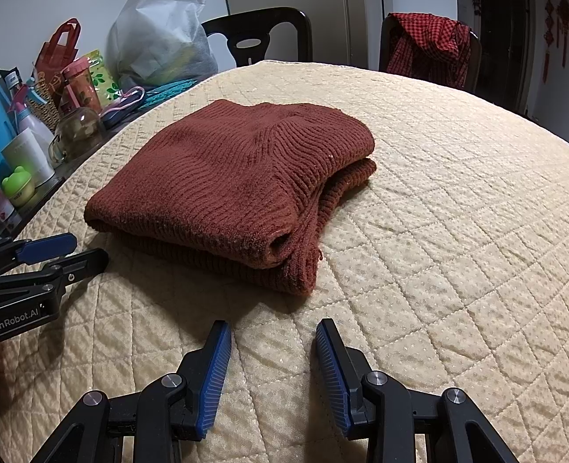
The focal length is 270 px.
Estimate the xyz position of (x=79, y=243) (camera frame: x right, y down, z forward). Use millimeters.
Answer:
(-181, 5, 190)

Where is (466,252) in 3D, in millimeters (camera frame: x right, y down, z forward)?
(117, 10, 146)

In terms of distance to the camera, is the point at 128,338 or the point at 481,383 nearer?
the point at 481,383

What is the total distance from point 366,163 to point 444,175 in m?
0.083

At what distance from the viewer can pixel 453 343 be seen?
0.107 meters

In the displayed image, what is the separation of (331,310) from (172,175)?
122 mm

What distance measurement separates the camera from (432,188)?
194 mm

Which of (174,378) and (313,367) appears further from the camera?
(313,367)

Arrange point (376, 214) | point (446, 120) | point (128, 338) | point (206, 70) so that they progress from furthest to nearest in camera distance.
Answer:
point (206, 70) → point (446, 120) → point (376, 214) → point (128, 338)

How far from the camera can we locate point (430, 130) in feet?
0.891

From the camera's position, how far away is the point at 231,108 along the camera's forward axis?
0.878 ft

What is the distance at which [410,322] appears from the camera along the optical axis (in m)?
0.119

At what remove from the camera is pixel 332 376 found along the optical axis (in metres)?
0.083

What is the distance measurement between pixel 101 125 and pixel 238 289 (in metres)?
0.497

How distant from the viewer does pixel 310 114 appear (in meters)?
0.214

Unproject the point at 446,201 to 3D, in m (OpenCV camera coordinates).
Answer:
(0.124, -0.025, 0.181)

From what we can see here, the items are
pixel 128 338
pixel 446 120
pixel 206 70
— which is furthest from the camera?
pixel 206 70

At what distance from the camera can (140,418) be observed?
0.176 feet

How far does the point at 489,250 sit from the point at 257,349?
161 millimetres

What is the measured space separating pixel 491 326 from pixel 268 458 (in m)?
0.130

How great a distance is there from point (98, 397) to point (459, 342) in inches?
6.09

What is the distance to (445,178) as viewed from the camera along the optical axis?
203mm

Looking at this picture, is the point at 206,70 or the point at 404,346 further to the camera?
the point at 206,70
